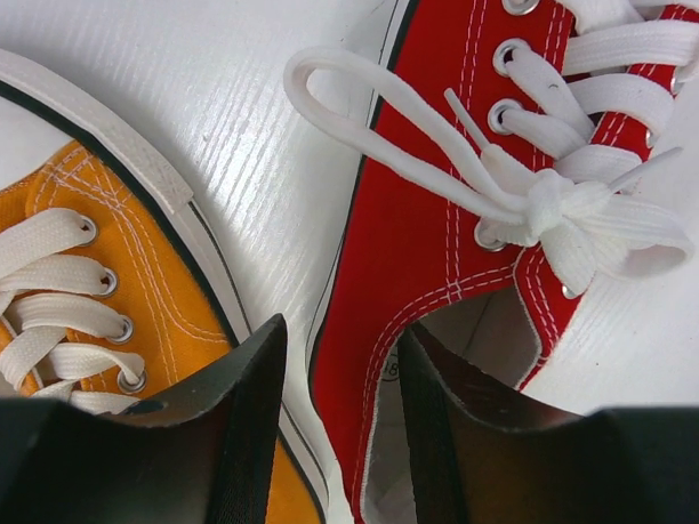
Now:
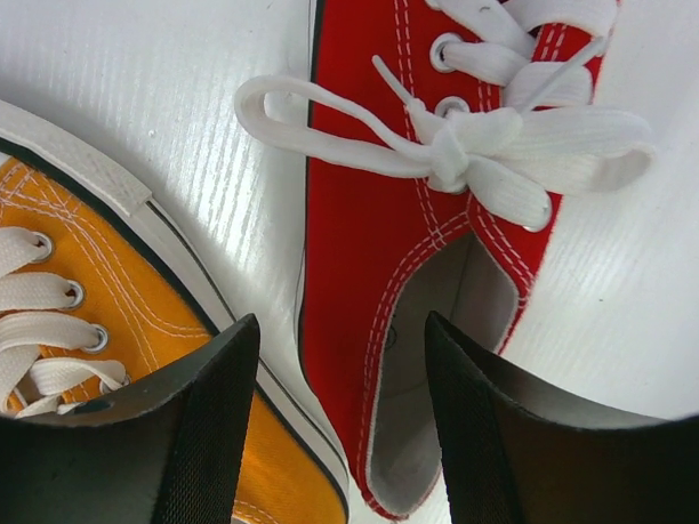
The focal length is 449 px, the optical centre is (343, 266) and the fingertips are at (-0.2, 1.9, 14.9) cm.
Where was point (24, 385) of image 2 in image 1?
[42, 366]
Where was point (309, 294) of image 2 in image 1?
[330, 313]
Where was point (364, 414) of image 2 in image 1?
[361, 445]
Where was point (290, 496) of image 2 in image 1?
[278, 512]
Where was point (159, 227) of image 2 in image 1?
[197, 229]
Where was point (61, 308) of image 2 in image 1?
[94, 295]
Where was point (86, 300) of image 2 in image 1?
[118, 290]
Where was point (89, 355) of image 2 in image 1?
[113, 345]
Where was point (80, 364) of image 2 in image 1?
[105, 353]
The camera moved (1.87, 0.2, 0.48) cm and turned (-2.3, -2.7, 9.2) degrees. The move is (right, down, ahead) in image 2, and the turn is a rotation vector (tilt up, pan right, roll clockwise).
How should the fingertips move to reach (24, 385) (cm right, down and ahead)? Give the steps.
Match in image 1: (42, 366)
Lens distortion: small
Without the rotation = (42, 366) rotated by (2.3, 2.7, -9.2) degrees = (92, 388)
Parallax in x = 92 − 24 = 68 px
Pixels from centre = 92 − 343 = -251 px
Depth = (focal length × move right − pixels from centre × move ahead) / parallax = (449 × 1.87 − (-251) × 0.48) / 68 = (839.63 − (-120.48)) / 68 = 960.11 / 68 = 14.1 cm
Right of the camera ≈ -10.2 cm
Down from the camera ≈ 3.8 cm
From the fingertips = (right, down, depth) − fingertips = (-10.2, 3.8, 14.1) − (-0.2, 1.9, 14.9) = (-10.0, 1.9, -0.8) cm
Between the fingers? no
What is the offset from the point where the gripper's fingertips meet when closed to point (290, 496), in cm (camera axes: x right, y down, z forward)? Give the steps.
Match in image 1: (278, 512)
Lens distortion: small
Without the rotation = (278, 512) rotated by (2.3, 2.7, -9.2) degrees = (338, 494)
Parallax in x = 338 − 290 = 48 px
Pixels from centre = 338 − 343 = -5 px
Depth = (focal length × move right − pixels from centre × move ahead) / parallax = (449 × 1.87 − (-5) × 0.48) / 48 = (839.63 − (-2.4)) / 48 = 842.03 / 48 = 17.5 cm
Right of the camera = (x − centre x) × depth / focal length = (290 − 343) × 17.5 / 449 = -2.1 cm
Down from the camera = (y − centre y) × depth / focal length = (496 − 266) × 17.5 / 449 = 9.0 cm
From the fingertips = (right, down, depth) − fingertips = (-2.1, 9.0, 17.5) − (-0.2, 1.9, 14.9) = (-1.9, 7.1, 2.6) cm
Between the fingers? no
